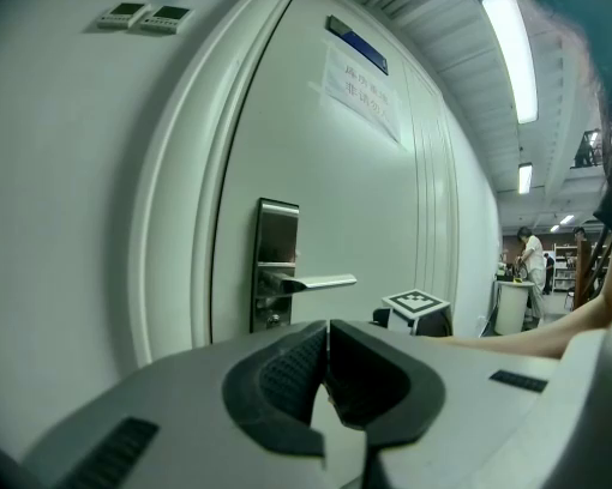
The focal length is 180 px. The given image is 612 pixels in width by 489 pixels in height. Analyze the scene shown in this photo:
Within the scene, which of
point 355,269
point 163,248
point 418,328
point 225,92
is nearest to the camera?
point 418,328

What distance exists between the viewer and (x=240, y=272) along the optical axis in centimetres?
27.5

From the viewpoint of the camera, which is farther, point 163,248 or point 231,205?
point 231,205

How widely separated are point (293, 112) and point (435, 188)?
25.32 inches

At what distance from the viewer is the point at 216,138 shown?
0.805 feet

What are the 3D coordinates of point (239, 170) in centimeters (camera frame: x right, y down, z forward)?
(-10.7, -11.5, 26.8)

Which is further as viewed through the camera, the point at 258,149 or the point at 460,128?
the point at 460,128

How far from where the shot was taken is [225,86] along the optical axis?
23.5 centimetres

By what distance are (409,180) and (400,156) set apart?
3.39 inches

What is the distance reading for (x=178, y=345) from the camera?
0.719ft

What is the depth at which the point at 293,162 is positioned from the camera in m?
0.31

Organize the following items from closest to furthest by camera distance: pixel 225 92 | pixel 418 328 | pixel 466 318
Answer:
pixel 418 328
pixel 225 92
pixel 466 318

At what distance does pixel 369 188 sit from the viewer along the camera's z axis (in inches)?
16.19

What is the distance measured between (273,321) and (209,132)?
1.035 feet

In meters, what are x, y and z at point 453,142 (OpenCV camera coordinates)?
(0.938, -0.663, 0.841)

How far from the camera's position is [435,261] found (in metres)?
0.61

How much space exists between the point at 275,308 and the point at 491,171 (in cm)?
390.6

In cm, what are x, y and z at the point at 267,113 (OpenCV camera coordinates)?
(-7.6, -23.7, 28.2)

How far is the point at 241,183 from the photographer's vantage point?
0.888 feet

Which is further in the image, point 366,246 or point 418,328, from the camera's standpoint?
point 366,246

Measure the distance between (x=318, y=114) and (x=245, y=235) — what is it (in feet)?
0.97

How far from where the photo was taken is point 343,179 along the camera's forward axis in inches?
14.61

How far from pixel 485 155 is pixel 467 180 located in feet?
5.96
